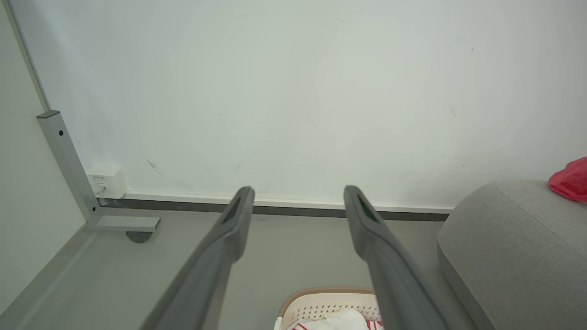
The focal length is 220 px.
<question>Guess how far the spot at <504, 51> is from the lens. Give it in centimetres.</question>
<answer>57.7 centimetres</answer>
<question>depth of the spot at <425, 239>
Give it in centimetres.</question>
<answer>80.1 centimetres</answer>
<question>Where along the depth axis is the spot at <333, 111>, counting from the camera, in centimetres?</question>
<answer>64.6 centimetres</answer>
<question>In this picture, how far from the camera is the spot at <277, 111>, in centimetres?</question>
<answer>63.9 centimetres</answer>
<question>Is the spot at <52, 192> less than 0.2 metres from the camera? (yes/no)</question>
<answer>no</answer>
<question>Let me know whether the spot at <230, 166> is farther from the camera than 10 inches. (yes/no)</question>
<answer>yes</answer>
